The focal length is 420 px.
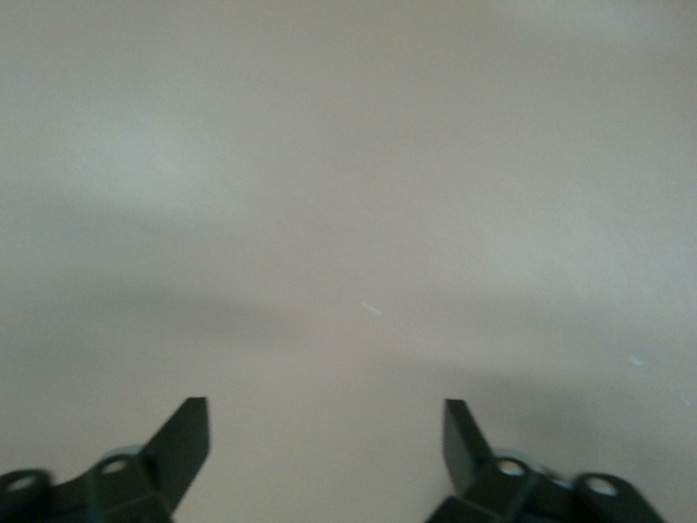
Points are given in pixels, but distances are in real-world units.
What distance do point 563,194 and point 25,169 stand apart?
0.464 m

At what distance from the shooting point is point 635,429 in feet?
1.228

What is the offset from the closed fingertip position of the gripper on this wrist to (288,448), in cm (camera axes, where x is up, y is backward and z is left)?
(-10.1, -21.3, 4.7)

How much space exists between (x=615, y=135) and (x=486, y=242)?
0.142 m

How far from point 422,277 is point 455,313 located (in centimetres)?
4.3

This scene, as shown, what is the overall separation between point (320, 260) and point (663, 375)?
32.0 centimetres

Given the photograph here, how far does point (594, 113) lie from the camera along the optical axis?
35.6cm

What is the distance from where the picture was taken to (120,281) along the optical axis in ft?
1.205

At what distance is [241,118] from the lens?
0.358 meters

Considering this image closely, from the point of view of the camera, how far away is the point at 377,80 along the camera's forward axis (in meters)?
0.355

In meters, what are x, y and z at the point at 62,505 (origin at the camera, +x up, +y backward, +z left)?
(-0.057, -0.100, 0.069)

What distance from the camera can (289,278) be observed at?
367 millimetres

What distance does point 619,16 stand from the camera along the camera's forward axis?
35.1 centimetres

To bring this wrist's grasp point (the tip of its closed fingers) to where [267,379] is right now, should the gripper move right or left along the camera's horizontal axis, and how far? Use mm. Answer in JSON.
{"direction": "left", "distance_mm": 64}

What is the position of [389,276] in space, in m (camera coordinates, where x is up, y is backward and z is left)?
(-0.009, -0.366, -0.032)

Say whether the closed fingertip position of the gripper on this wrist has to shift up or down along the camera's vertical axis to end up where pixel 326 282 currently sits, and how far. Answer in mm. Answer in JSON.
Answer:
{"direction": "up", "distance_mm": 48}

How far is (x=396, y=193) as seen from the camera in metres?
0.361

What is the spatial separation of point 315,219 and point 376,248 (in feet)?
0.191

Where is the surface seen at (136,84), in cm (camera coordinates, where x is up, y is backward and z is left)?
(15.5, -35.6, 18.3)

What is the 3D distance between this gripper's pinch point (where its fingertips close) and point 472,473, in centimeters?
6.6

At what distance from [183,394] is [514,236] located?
32.2 cm

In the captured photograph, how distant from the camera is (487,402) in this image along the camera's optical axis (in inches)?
14.69
